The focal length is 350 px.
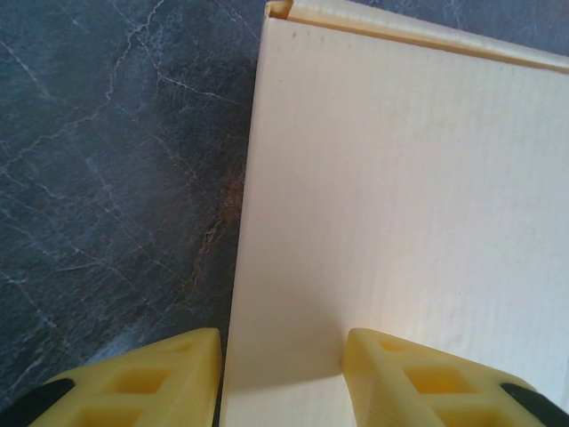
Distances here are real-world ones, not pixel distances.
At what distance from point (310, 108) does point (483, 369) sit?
0.068 metres

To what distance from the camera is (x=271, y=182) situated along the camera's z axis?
8.5 cm

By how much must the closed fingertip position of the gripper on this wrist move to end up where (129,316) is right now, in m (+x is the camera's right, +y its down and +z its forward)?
(-0.045, -0.005, 0.008)

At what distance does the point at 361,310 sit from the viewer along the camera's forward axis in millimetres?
91

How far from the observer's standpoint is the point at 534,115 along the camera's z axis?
98 mm

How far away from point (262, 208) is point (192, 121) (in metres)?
0.045

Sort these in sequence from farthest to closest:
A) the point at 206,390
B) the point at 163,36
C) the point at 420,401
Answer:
1. the point at 163,36
2. the point at 206,390
3. the point at 420,401

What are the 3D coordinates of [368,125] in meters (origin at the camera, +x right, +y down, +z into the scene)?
(0.023, -0.023, 0.090)

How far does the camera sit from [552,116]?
0.327ft

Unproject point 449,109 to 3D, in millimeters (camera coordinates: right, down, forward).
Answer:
(46, -28, 94)

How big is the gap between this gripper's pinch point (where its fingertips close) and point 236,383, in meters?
0.016

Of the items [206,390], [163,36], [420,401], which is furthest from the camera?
[163,36]

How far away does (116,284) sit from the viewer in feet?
0.323

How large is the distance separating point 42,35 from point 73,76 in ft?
0.034

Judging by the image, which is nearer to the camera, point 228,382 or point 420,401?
point 420,401

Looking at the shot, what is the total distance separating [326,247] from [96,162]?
65 millimetres

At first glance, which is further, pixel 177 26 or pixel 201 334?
pixel 177 26

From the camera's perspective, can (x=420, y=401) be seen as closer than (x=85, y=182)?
Yes

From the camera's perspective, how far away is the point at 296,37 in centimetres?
8.5

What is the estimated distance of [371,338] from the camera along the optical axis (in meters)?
0.082

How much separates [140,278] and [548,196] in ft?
0.401

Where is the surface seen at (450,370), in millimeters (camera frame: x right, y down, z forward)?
(34, 31, 69)

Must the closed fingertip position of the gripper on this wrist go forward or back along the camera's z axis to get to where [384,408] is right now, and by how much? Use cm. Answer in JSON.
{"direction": "back", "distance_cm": 2.9}

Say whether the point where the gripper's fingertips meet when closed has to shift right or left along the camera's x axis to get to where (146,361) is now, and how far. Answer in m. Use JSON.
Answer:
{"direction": "left", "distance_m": 0.029}

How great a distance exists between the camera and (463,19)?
0.775 feet

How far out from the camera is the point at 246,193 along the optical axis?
84mm

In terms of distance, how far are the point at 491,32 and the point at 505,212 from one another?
242mm
